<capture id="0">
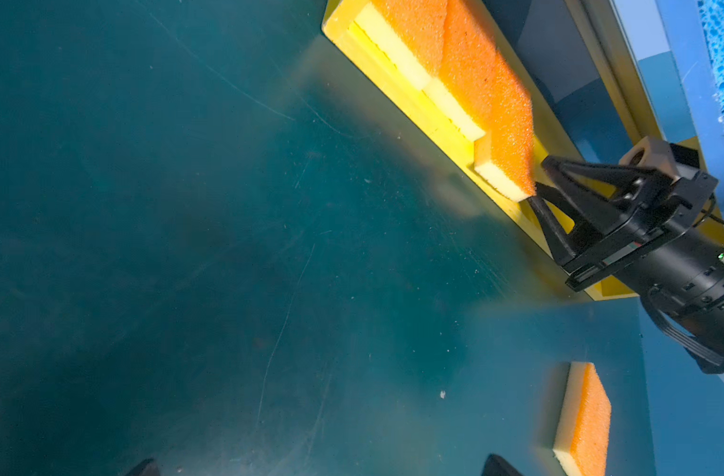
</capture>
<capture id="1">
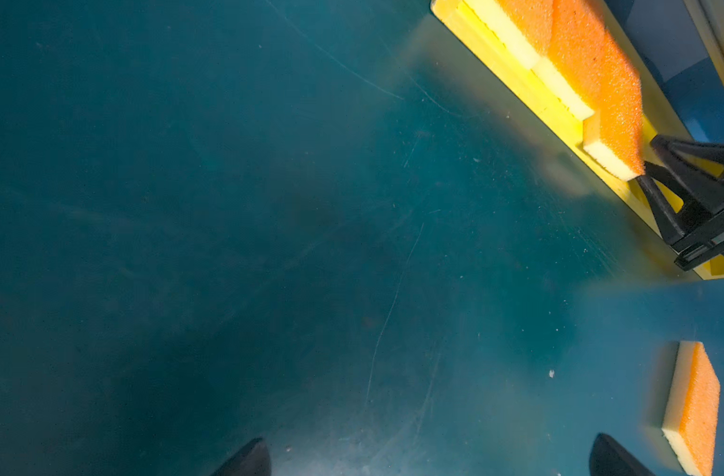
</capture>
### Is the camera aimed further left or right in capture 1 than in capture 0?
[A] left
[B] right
[A]

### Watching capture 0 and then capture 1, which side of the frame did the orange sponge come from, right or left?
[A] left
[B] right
[A]

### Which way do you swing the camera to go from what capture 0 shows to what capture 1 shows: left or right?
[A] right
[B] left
[B]

